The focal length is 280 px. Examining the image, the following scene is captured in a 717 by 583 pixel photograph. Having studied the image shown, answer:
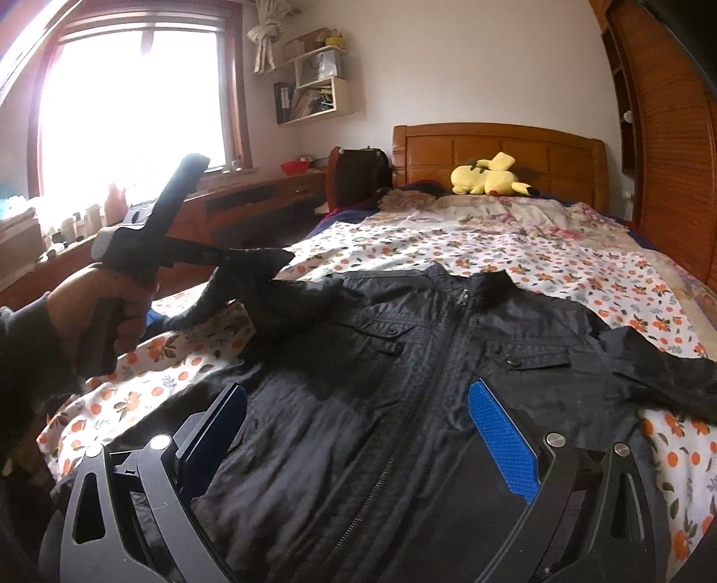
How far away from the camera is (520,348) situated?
317mm

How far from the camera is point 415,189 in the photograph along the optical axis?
1.586m

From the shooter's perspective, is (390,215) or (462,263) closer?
(462,263)

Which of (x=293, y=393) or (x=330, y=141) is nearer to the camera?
(x=293, y=393)

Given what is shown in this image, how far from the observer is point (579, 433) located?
179 millimetres

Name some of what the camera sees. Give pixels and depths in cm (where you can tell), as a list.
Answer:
- slatted wardrobe (672, 135)
- yellow plush toy (489, 177): 132.7 cm
- flower-print bedspread (516, 251): 67.4 cm
- wooden headboard (498, 144): 136.7 cm
- black zip-up jacket (448, 350): 34.2 cm
- wooden desk (251, 197): 135.7 cm

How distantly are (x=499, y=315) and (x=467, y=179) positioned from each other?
1.299 m

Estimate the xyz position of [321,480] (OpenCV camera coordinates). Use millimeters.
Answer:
(-32, 146, 193)

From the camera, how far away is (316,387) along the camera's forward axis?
30.1cm

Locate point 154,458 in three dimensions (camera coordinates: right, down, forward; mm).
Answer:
(-61, 45, 55)

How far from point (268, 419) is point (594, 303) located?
596mm

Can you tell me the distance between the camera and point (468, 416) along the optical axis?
24.0 centimetres

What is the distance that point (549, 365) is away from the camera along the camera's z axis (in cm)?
27.2

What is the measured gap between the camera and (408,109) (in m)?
1.590

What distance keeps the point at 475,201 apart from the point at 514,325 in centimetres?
117.5

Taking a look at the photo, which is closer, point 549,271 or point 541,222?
point 549,271

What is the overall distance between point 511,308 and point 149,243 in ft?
1.568

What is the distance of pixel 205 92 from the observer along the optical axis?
4.234ft
